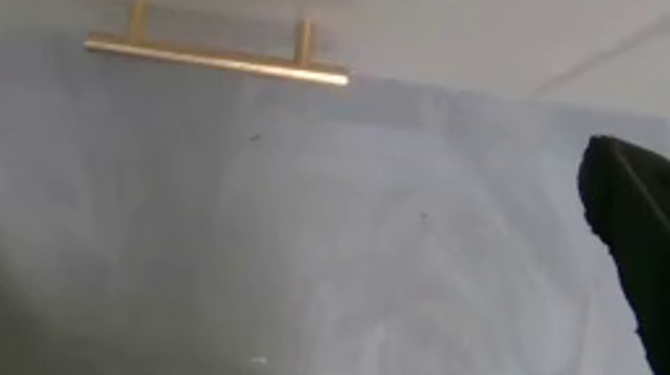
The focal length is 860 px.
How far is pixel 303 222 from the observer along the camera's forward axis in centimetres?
63.8

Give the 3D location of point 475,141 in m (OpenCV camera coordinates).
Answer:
(0.101, -0.034, 0.653)

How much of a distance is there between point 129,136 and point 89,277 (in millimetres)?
109

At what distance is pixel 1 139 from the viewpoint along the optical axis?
1.989ft

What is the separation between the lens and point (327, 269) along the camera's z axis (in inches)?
25.23

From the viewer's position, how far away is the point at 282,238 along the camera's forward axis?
63.6 cm

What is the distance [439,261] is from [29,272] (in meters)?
0.305

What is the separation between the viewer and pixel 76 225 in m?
0.614

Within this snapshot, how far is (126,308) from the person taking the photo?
621mm

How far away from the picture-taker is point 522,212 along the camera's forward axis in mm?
659

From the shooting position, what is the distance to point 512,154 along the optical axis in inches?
25.86

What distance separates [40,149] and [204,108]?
0.126 meters

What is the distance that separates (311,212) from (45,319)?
214 millimetres

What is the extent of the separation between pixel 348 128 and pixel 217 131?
0.097m

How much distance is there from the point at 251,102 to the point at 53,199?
164 millimetres

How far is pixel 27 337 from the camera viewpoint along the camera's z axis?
2.017 ft

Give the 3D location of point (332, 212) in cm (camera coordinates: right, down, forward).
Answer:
(-0.4, 1.8, 64.0)

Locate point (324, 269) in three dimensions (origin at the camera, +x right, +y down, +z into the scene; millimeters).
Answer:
(-10, 61, 641)
